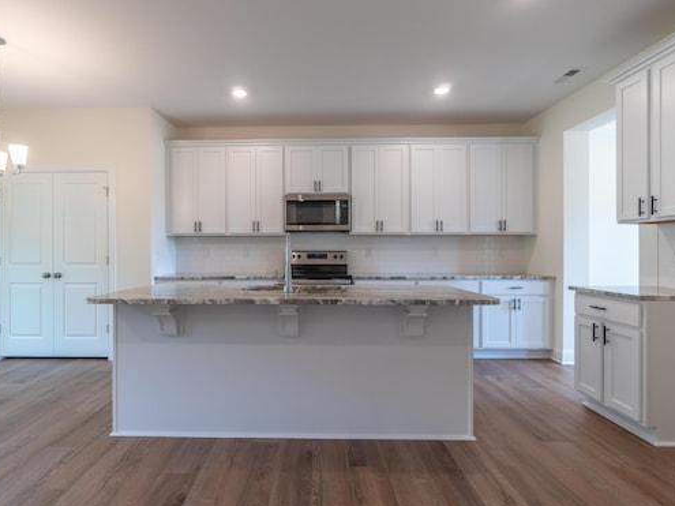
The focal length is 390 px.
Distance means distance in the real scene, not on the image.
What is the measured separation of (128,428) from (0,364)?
2648 millimetres

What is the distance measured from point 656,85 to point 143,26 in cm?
347

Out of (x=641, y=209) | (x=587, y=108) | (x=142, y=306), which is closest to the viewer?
(x=142, y=306)

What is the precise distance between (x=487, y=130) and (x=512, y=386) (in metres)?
3.05

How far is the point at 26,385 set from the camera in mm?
3293

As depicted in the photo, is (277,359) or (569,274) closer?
(277,359)

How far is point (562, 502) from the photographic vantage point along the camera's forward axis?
1.93m

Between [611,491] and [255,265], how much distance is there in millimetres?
3850

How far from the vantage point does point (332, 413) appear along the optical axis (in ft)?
8.15

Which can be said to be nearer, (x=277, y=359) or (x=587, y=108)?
(x=277, y=359)

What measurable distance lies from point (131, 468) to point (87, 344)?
262 centimetres

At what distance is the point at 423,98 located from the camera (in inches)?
158

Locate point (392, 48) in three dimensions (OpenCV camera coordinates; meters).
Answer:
(0.41, -1.57, 2.97)

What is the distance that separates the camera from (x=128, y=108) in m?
4.07

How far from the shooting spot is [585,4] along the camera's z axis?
250 centimetres

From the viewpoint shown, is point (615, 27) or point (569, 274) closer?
point (615, 27)

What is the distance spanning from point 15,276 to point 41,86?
2.10 m

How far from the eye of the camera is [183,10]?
240cm

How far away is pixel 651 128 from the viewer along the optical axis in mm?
2746

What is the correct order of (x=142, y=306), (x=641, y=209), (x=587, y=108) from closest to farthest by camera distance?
1. (x=142, y=306)
2. (x=641, y=209)
3. (x=587, y=108)

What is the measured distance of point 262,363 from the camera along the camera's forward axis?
8.10 feet

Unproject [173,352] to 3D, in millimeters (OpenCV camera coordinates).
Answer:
(-1067, 644, 2443)

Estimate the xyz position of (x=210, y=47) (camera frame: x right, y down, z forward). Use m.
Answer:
(-0.98, -1.57, 2.86)
